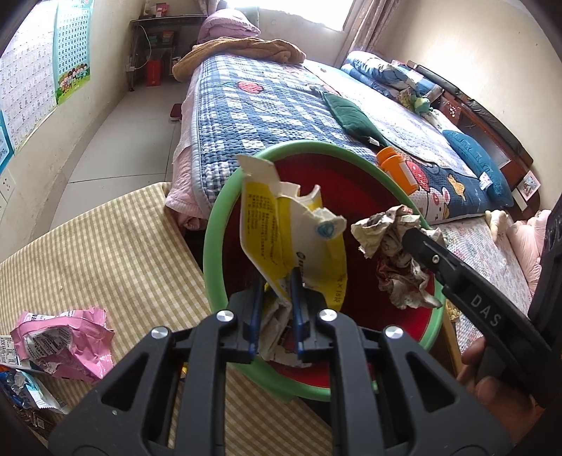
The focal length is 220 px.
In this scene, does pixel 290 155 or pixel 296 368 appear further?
pixel 290 155

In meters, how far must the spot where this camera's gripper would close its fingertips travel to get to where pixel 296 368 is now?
0.075

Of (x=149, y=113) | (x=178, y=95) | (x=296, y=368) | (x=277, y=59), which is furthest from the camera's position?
(x=178, y=95)

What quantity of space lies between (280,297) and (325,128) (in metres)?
0.489

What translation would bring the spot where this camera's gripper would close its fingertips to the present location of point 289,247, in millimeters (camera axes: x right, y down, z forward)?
(5, -21, -24)

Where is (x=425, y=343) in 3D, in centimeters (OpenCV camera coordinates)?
(14.1, 11.9, 14.7)

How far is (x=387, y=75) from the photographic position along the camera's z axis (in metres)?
1.267

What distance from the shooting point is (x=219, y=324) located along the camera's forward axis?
7.0 cm

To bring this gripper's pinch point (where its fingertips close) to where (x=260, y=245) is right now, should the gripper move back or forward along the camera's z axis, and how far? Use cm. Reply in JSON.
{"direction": "back", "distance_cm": 2.6}

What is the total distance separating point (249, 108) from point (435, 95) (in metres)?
2.113

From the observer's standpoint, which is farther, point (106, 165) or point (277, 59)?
point (277, 59)

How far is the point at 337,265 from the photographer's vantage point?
109 mm

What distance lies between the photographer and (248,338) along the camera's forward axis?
69 millimetres

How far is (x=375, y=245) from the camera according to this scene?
0.528ft

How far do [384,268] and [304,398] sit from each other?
16.2 centimetres

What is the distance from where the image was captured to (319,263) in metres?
0.109

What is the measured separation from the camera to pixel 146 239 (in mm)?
236

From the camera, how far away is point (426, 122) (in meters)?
1.346

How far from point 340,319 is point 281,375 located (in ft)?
0.276

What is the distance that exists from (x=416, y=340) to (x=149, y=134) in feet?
4.722

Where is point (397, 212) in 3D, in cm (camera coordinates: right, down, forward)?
(9.4, -0.6, 15.5)

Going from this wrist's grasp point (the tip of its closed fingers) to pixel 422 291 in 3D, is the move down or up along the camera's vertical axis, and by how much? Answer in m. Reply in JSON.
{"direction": "down", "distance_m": 0.020}

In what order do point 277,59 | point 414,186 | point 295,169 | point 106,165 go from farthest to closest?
1. point 277,59
2. point 106,165
3. point 414,186
4. point 295,169

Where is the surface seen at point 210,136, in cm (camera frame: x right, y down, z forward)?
(-11.2, -13.4, 31.9)

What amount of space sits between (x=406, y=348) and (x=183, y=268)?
0.234 m

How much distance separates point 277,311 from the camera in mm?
108
